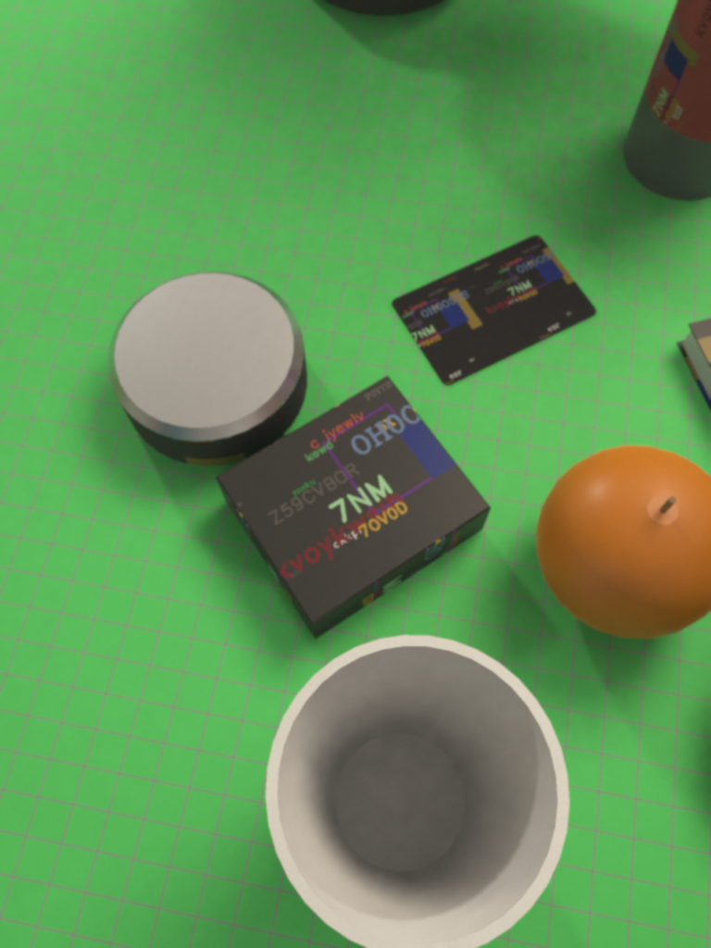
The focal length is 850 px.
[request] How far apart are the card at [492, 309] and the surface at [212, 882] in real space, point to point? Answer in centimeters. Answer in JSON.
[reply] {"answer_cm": 27.8}
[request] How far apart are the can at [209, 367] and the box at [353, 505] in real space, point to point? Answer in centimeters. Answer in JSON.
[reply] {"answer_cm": 8.6}
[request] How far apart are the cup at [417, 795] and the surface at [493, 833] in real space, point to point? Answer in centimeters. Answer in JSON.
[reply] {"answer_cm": 5.7}
